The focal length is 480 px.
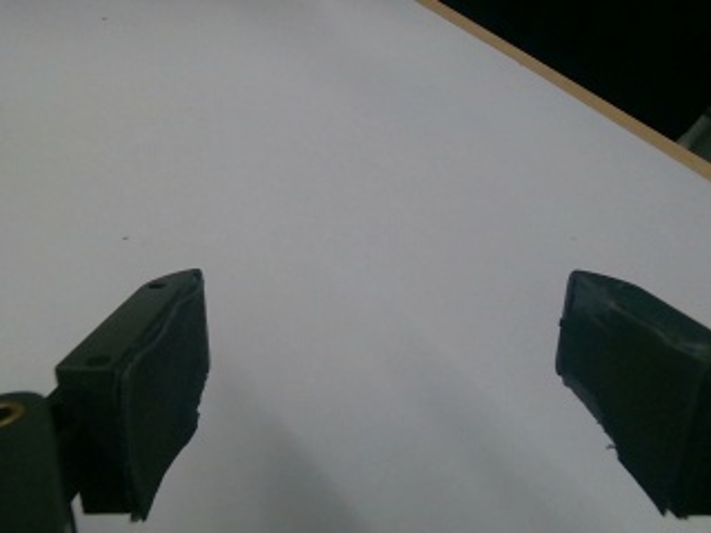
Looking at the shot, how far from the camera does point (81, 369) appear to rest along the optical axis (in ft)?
0.196

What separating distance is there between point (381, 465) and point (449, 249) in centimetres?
10.6

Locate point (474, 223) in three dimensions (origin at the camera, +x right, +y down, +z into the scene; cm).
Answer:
(5.8, -2.1, 23.7)

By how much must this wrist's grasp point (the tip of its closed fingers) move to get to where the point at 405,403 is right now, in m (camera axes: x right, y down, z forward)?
(0.011, 0.036, 0.046)

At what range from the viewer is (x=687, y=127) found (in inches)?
55.24

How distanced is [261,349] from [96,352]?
0.312 ft

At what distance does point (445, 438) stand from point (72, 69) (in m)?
0.242

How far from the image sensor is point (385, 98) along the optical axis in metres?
0.301

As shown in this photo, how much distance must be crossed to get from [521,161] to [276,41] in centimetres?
17.7

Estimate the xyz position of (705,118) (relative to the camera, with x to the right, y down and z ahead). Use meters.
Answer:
(0.962, -0.407, 1.350)

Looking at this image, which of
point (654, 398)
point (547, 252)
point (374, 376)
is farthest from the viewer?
point (547, 252)

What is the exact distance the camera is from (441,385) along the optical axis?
167 mm

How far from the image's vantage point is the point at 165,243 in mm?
177

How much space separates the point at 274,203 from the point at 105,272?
0.075m

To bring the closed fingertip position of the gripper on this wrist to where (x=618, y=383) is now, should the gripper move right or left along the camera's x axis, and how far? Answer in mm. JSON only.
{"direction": "right", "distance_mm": 39}

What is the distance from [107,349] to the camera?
2.54 inches

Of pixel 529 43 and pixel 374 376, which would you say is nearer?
pixel 374 376

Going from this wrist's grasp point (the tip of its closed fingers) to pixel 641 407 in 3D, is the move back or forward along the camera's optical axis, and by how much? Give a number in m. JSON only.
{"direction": "back", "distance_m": 0.036}

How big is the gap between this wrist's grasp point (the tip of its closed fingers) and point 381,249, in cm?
9.5

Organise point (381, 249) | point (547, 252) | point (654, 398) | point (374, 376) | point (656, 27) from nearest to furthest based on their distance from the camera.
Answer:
1. point (654, 398)
2. point (374, 376)
3. point (381, 249)
4. point (547, 252)
5. point (656, 27)

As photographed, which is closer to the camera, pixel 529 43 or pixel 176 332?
pixel 176 332

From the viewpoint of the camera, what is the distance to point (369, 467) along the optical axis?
14.1cm

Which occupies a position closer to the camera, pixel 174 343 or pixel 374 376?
pixel 174 343

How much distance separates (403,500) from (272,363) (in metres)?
0.057

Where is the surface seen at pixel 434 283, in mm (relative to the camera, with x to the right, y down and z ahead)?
(32, 7, 201)

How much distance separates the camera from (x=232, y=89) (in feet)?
0.860

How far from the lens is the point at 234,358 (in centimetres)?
15.3
